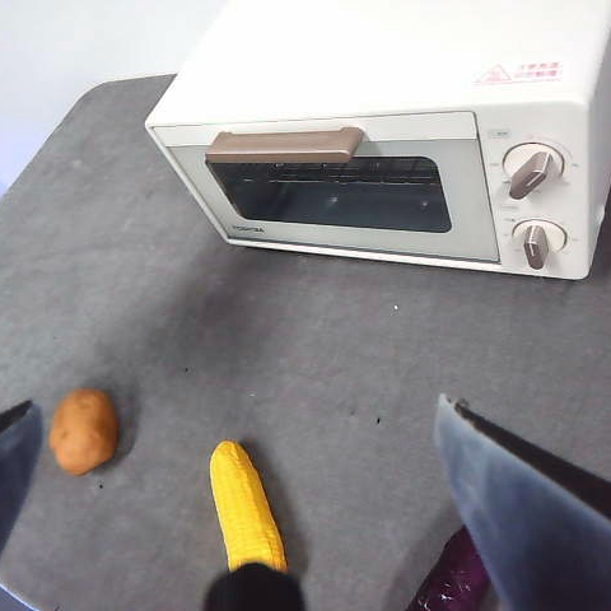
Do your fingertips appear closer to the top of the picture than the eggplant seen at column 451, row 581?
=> yes
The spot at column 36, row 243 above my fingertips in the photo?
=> yes
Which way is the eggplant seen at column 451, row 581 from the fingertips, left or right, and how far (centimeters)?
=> 13.2 centimeters to the right
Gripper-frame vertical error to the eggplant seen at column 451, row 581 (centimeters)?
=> 23.0 centimeters down
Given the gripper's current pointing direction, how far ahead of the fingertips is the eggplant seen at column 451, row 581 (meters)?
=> approx. 0.167 meters
